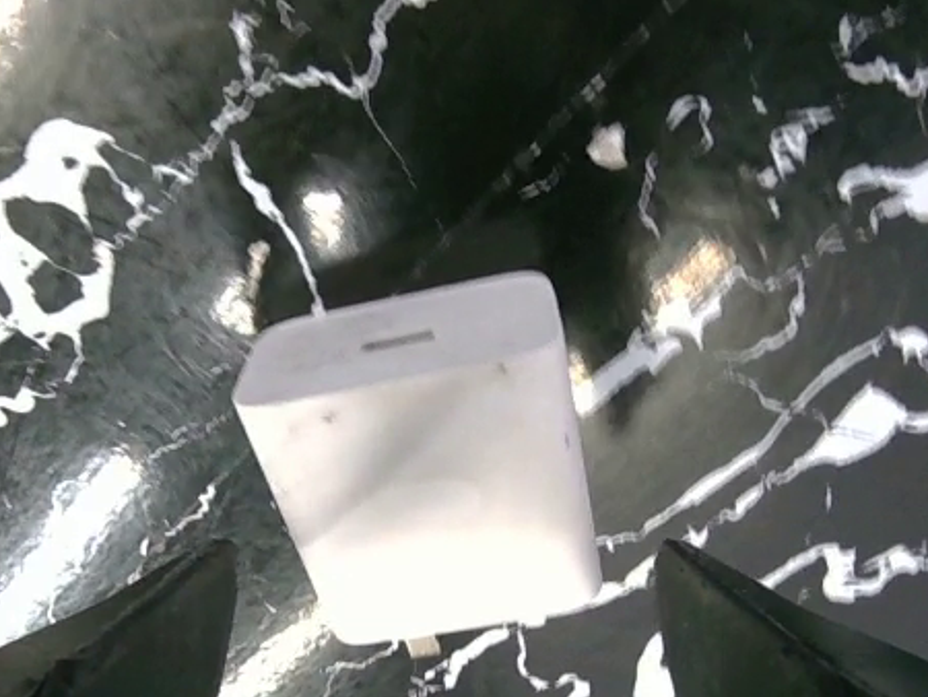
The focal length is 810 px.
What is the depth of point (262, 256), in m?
0.144
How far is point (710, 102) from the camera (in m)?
0.129
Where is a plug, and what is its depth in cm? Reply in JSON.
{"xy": [425, 465], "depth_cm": 13.1}
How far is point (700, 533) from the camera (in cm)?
18.1
